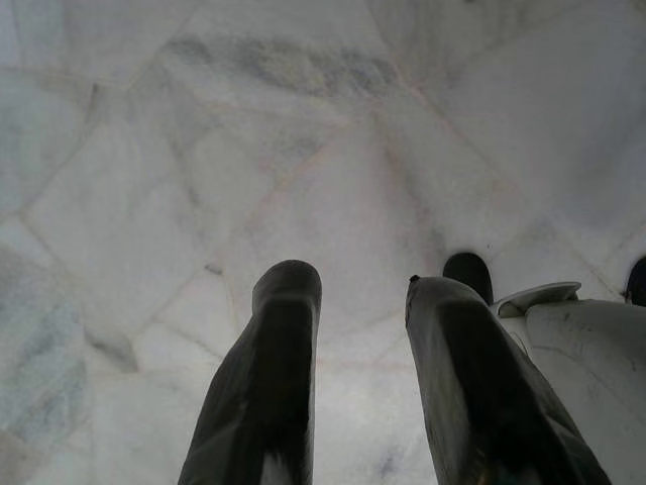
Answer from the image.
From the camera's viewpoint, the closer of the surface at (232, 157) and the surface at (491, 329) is the surface at (491, 329).
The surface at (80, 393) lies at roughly 30.0 in from the camera.
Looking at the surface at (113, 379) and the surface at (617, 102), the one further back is the surface at (113, 379).
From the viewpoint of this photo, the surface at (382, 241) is 25.8 in away.
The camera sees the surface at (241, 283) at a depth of 27.4 in.
